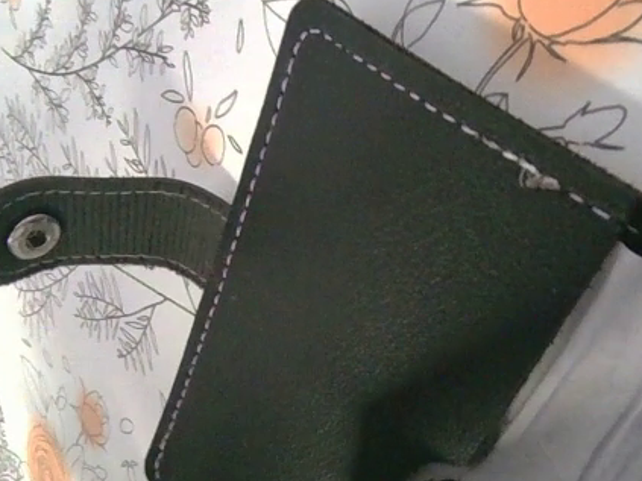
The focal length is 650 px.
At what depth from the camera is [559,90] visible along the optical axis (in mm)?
77

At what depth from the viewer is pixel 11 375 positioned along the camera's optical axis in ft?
0.801

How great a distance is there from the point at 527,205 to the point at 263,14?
0.064 metres

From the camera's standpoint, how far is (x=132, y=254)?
136mm

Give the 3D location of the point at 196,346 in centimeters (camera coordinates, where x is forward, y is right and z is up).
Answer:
(12.5, -2.4, -2.0)

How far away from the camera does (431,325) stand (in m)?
0.087

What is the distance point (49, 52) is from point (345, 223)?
13.0cm

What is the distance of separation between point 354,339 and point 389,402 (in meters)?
0.011

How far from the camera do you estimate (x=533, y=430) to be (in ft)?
0.263

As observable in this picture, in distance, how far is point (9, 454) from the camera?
10.14 inches

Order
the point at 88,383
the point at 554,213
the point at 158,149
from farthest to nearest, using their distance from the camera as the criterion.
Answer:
the point at 88,383 → the point at 158,149 → the point at 554,213

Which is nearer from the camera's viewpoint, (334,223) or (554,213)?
(554,213)

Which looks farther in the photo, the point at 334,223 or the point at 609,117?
the point at 334,223

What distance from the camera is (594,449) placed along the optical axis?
75mm

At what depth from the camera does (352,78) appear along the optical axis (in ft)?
0.304

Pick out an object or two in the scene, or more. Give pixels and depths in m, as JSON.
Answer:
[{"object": "strap", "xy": [110, 228], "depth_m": 0.134}]

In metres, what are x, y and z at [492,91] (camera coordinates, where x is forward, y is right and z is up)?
(0.084, 0.022, 0.019)

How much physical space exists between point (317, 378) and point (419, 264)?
28 mm
